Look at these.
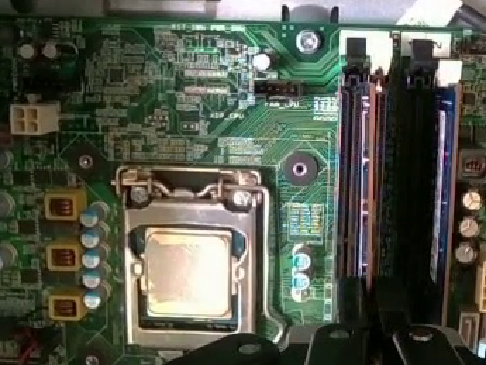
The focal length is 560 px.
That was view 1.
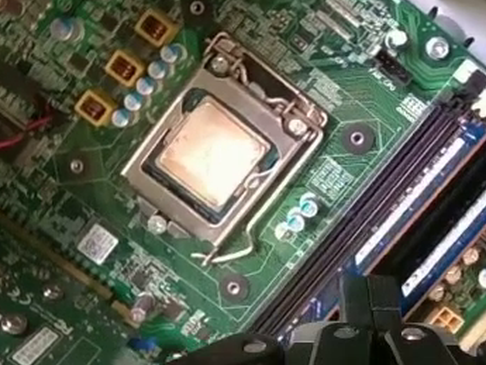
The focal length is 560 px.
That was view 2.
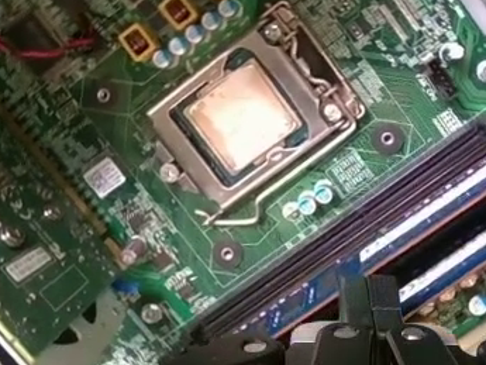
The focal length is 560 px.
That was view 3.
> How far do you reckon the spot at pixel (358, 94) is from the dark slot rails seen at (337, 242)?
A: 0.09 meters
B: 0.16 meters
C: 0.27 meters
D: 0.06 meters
D
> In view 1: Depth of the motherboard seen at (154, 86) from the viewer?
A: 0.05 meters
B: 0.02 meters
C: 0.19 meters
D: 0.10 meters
C
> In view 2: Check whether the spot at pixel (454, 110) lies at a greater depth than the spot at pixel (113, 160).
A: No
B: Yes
A
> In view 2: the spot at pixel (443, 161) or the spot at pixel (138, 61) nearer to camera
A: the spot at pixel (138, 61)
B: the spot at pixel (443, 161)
B
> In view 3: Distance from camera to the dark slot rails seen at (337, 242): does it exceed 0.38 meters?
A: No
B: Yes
A
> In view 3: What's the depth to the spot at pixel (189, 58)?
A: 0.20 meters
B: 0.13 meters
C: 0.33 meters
A
